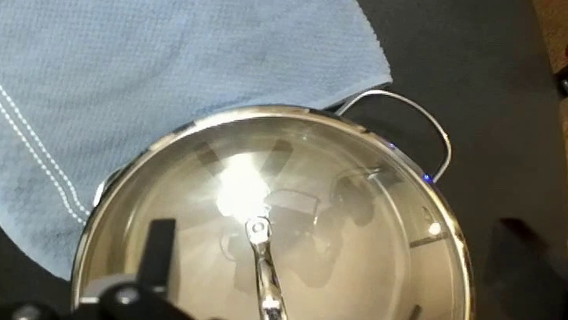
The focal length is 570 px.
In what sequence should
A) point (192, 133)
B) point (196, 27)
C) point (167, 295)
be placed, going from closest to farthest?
point (167, 295) → point (192, 133) → point (196, 27)

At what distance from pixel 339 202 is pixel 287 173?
0.158 ft

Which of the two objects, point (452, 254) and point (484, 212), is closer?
point (452, 254)

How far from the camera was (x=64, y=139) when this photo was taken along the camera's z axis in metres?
0.446

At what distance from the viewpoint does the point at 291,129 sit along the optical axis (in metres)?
0.383

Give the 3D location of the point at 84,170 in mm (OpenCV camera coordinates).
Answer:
(-161, 8, 448)

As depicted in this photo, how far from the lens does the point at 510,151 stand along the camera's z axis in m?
0.477

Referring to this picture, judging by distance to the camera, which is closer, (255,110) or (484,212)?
(255,110)

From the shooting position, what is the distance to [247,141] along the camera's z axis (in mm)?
446

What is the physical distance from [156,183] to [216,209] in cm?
5.5

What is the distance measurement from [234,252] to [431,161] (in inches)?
6.90

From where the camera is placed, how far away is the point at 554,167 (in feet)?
1.577

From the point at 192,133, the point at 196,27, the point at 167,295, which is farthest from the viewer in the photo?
the point at 196,27

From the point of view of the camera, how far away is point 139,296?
4.40 inches

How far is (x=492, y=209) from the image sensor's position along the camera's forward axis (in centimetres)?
47.7

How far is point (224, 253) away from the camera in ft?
1.529

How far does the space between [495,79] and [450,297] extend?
19.0 centimetres

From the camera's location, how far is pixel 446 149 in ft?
1.552

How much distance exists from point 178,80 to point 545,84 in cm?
29.1

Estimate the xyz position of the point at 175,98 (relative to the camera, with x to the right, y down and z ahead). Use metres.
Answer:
(-0.086, -0.048, 0.450)

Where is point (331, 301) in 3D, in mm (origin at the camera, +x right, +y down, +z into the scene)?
(38, 116, 469)

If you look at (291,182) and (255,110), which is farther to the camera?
(291,182)

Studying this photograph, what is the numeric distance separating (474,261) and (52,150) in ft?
1.158
